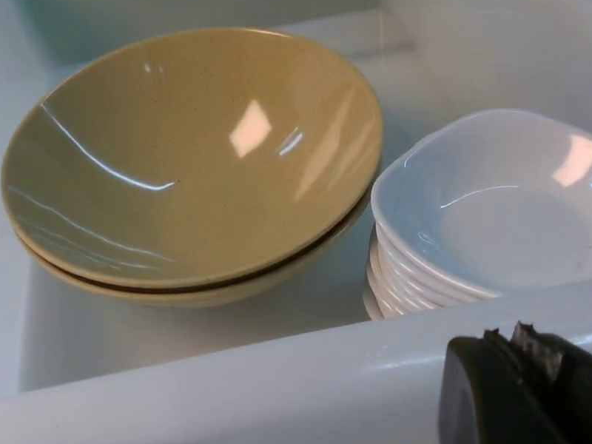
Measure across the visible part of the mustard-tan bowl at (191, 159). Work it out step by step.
Physical size ≈ 21.0 cm
Edge pixels: (2, 186), (382, 131)
Apparent size = √((382 − 2)² + (186 − 131)²) = 384 px
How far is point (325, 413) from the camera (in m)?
0.089
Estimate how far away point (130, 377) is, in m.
0.219
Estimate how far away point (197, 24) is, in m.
0.660
